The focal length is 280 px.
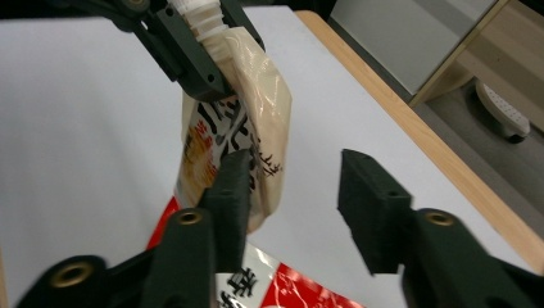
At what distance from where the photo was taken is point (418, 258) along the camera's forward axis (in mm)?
61

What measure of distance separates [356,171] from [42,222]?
29.2cm

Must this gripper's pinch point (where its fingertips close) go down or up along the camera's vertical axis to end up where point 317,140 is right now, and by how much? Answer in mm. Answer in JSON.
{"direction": "up", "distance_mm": 25}

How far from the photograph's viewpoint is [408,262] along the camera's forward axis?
2.68 inches

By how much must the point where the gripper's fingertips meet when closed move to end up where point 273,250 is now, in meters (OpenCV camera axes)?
(-0.006, 0.093, 0.173)

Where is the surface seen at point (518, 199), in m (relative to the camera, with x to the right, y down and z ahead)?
(1.163, 0.216, 1.300)

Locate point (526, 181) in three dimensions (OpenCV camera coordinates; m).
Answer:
(1.276, 0.140, 1.384)

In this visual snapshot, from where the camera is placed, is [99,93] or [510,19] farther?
[510,19]

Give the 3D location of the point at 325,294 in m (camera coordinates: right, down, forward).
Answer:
(0.052, 0.136, 0.268)

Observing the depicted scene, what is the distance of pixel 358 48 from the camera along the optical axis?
1.605 meters

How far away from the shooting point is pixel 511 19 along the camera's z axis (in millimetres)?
1082

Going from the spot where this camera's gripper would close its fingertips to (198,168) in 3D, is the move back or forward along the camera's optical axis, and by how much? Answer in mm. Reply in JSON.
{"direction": "forward", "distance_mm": 55}

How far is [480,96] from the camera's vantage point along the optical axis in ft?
5.258

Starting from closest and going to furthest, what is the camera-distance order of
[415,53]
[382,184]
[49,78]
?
[382,184] → [49,78] → [415,53]

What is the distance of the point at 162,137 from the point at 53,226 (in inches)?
5.32

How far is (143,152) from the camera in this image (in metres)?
0.314

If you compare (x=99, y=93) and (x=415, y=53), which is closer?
(x=99, y=93)

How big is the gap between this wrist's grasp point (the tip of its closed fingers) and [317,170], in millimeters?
251

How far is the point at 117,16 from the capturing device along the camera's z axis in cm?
9.9

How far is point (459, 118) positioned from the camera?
1.566 metres

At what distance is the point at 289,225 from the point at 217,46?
231 mm

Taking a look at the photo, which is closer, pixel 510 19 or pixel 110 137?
pixel 110 137

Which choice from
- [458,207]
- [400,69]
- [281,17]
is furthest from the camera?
[400,69]

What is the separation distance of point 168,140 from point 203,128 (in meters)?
0.198

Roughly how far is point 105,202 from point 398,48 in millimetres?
1539

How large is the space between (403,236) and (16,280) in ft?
0.965

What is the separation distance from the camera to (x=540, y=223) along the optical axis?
4.075 feet
